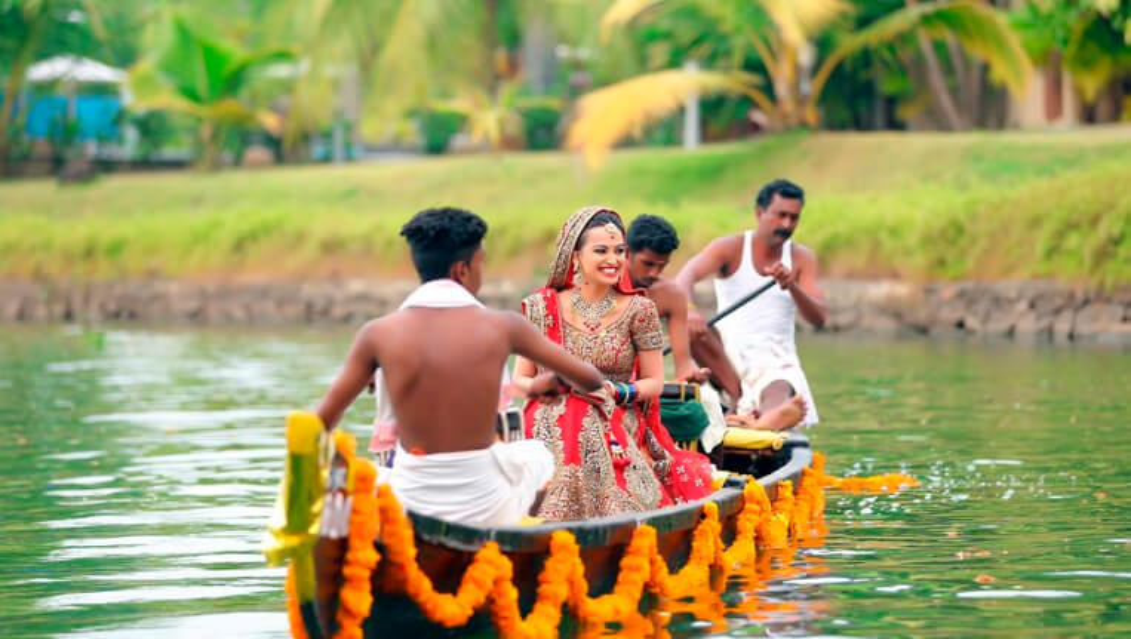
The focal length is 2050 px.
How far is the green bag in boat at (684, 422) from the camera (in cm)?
970.3
